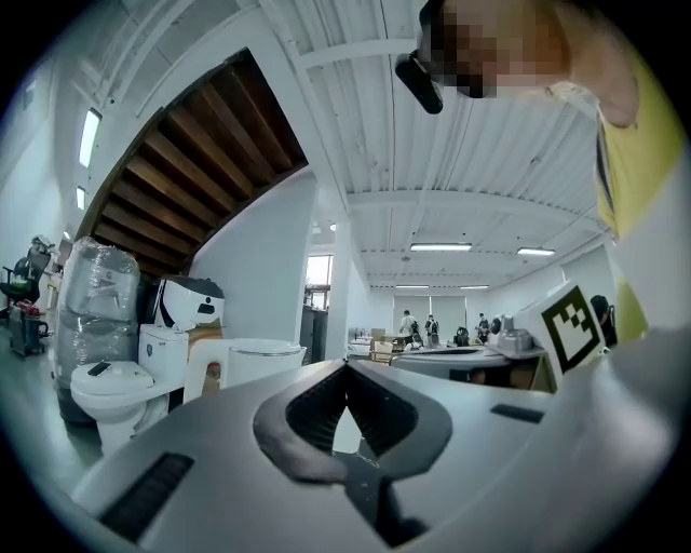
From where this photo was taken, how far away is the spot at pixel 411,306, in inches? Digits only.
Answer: 157.4
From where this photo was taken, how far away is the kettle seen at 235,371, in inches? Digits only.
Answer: 8.1
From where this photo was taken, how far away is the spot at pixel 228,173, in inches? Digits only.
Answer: 48.2
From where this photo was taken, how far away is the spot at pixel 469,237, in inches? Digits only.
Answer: 112.3
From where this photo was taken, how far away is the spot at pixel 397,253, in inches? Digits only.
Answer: 141.3
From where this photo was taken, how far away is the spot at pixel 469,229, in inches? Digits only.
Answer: 103.4
